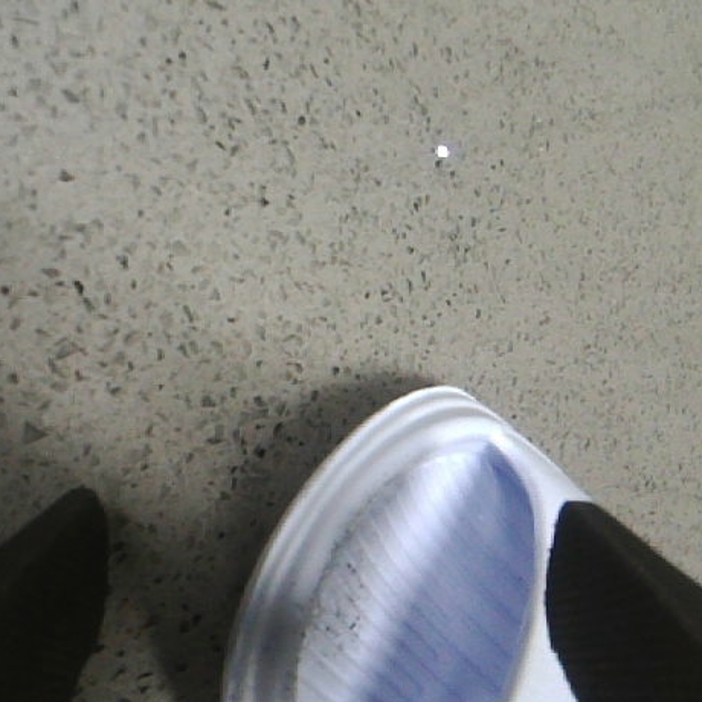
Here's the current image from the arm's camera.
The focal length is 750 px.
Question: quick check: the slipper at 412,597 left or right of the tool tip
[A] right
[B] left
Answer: A

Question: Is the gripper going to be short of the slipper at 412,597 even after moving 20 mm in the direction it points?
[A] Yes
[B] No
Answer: A

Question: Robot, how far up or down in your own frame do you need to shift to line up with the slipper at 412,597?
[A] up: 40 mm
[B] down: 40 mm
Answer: B

